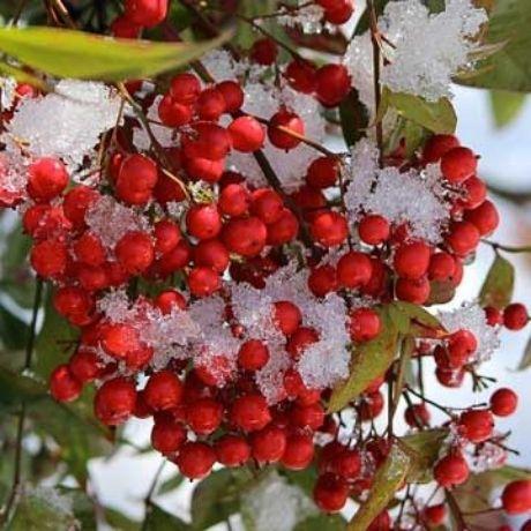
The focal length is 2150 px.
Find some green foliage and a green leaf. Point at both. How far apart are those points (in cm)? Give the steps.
Green foliage: pixel (420, 111), depth: about 40.1 cm
Green leaf: pixel (367, 363), depth: about 39.9 cm
Gap across the image: about 4.8 cm
Depth gap = 40.1 - 39.9 = 0.2 cm
Straight-line distance = sqrt(gap across the image^2 + depth gap^2) = sqrt(4.8^2 + 0.2^2) = 4.8 cm
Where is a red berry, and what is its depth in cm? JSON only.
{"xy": [116, 401], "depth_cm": 40.4}
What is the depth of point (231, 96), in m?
0.407
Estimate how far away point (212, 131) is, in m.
0.390
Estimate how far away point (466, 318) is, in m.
0.426
